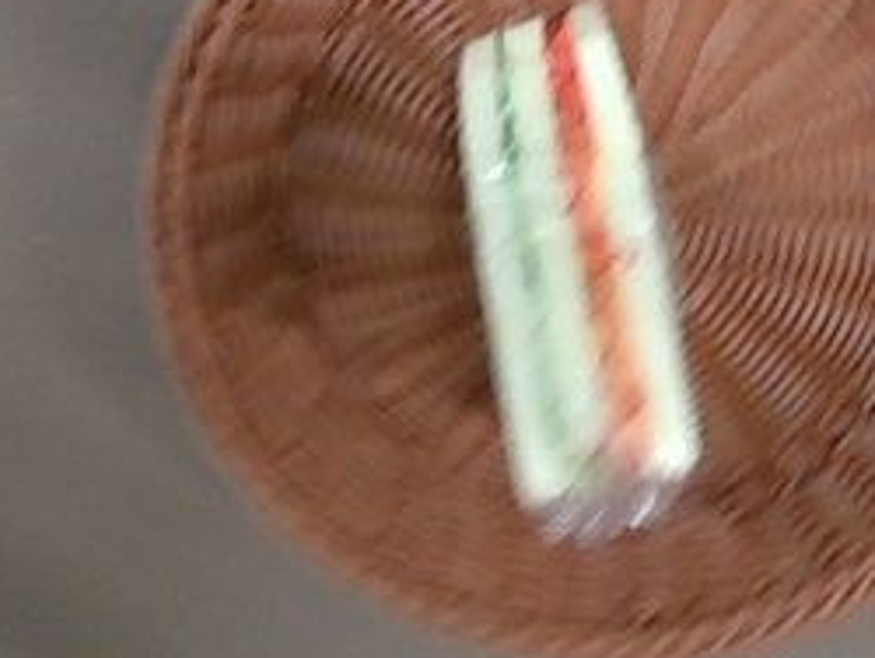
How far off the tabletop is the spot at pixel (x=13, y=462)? Approx. 0.0 inches
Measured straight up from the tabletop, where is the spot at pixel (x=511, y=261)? Approx. 3.4 inches
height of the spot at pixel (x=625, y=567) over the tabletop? Approx. 1.2 inches
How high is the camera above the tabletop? Approx. 17.9 inches
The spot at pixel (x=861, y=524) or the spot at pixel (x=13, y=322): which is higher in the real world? The spot at pixel (x=861, y=524)
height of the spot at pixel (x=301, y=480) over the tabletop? Approx. 1.7 inches
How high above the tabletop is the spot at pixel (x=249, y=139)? Approx. 1.0 inches
